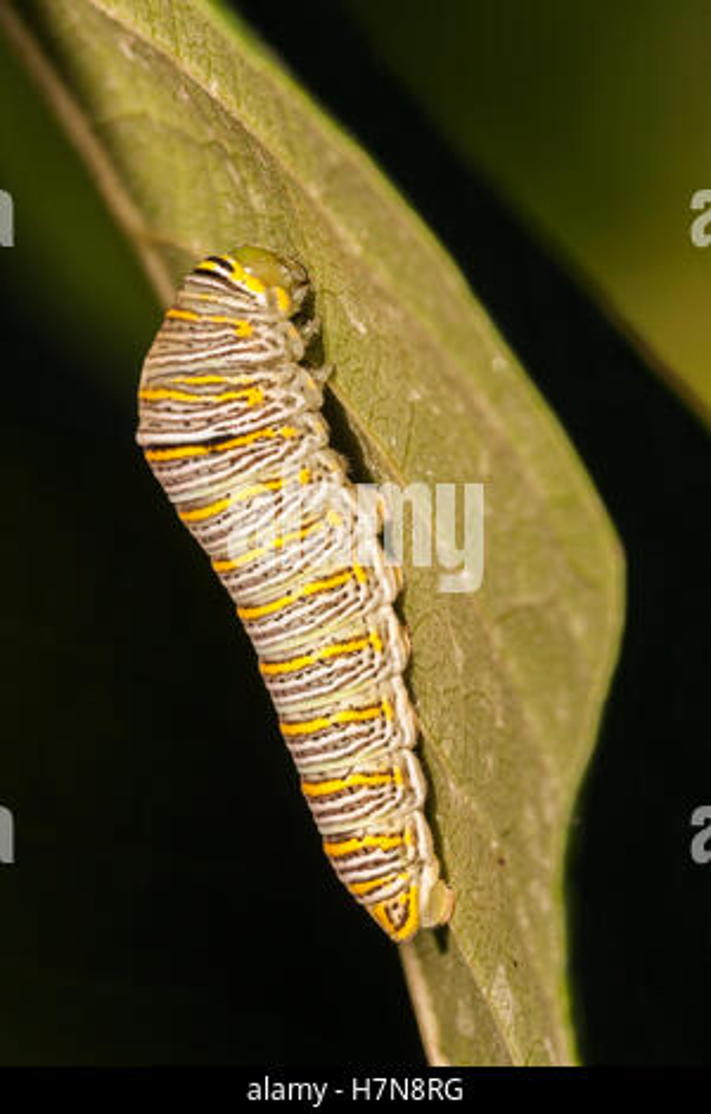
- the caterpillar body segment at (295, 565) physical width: 9 millimeters
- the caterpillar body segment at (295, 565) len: 39 millimeters
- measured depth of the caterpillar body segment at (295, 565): 110 millimeters
